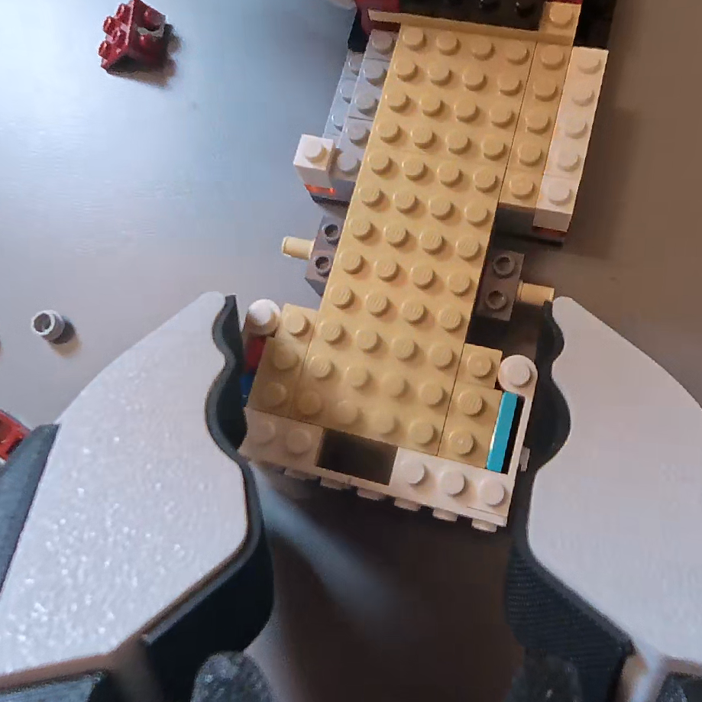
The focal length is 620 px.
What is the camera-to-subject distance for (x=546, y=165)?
132 millimetres

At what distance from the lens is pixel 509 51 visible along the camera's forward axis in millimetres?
136

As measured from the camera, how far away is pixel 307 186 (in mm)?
152

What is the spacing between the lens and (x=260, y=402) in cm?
13.3

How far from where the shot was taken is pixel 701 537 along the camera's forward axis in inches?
2.81

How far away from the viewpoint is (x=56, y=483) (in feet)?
0.273

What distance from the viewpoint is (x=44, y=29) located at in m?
0.191

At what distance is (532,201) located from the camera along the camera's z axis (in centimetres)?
13.0
